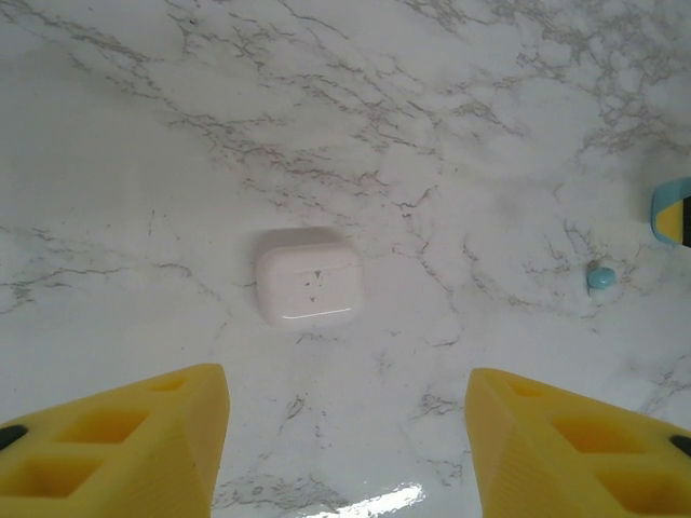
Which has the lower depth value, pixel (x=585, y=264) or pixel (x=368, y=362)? pixel (x=368, y=362)
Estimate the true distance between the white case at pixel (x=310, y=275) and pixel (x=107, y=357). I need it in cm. 10.3
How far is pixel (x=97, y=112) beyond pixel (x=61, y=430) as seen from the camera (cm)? 14.1
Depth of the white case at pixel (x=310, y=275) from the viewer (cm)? 21.8
